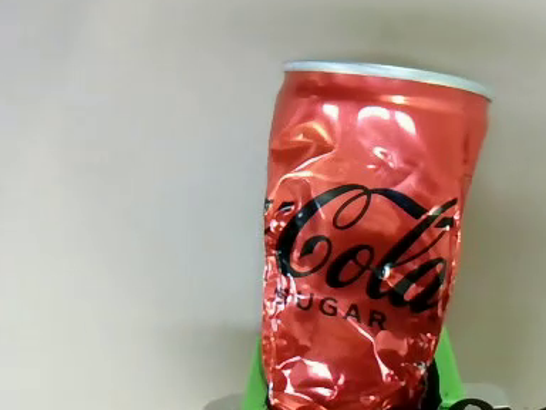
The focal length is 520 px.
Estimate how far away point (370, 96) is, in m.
0.101
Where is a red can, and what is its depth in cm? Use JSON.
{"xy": [374, 144], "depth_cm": 10.3}
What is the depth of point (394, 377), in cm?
11.4
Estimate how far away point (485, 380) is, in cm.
16.3
